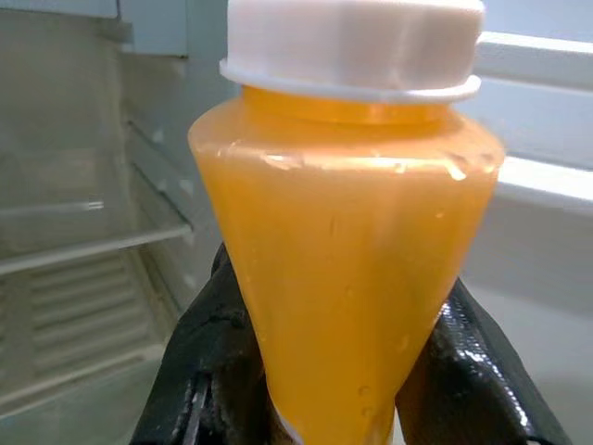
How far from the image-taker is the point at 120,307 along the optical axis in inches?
20.38

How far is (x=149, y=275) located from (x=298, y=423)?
0.575 meters

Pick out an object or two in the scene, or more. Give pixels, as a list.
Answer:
- bottle (347, 231)

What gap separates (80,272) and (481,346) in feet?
2.053

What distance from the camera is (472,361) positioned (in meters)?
0.057

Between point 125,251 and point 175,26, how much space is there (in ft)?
1.376

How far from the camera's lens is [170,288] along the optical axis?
1.875 ft

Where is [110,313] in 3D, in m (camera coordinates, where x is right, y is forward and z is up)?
(-0.254, 0.506, -0.129)

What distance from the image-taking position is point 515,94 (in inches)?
5.91

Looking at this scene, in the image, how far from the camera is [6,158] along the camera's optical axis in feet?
1.699

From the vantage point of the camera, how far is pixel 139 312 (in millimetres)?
514

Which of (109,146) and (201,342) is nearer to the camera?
(201,342)

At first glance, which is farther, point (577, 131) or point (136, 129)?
point (136, 129)

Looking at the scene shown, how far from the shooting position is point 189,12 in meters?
0.311

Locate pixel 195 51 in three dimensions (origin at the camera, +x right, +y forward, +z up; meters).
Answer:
(-0.087, 0.323, 0.149)

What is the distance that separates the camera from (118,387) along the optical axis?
47.1 centimetres

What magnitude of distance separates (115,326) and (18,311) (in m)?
0.132

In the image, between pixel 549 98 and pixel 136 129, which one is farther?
pixel 136 129
